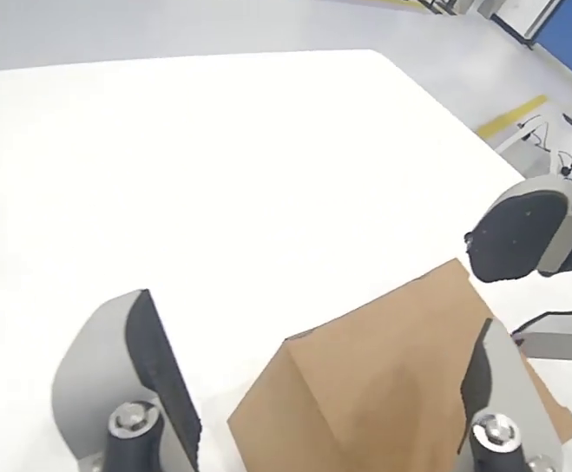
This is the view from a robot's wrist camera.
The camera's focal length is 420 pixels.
Which is more close to camera, the point at <469, 59> or the point at <332, 13>?

the point at <332, 13>

i need the depth for the point at <443, 208>
Report lengths in feet.

1.5 ft

What distance separates the point at <151, 260> from the camera? Report lengths in feet.

0.8 ft

Is the point at <322, 5> more in the foreground than the point at <142, 225>? Yes or no?

no

Estimate how far from the lens the point at <391, 26> is. Report lengths in feet.

10.7 ft

Between the point at <391, 26> and the point at <443, 208>, how far is it? Report lengths in feet.

10.7 ft

